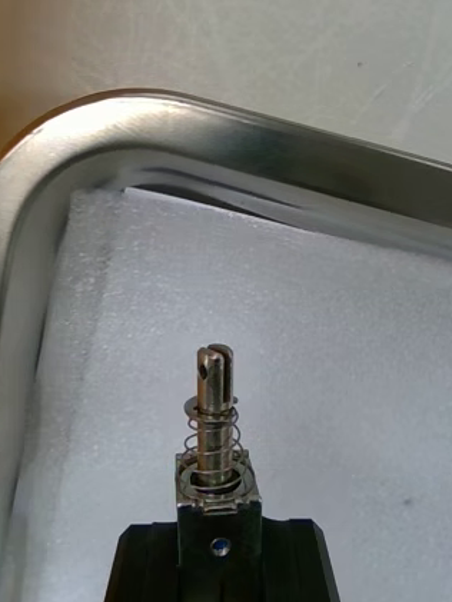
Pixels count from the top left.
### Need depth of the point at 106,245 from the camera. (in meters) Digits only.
0.140

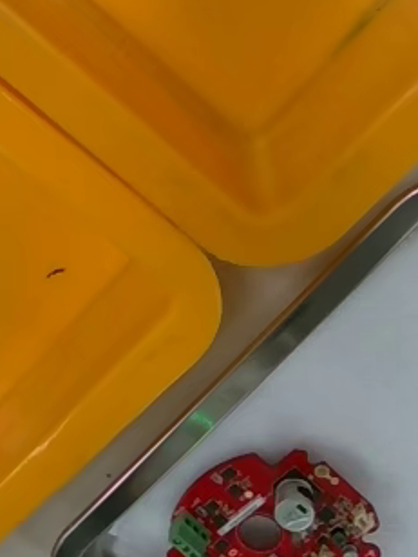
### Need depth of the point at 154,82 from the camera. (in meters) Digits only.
0.220

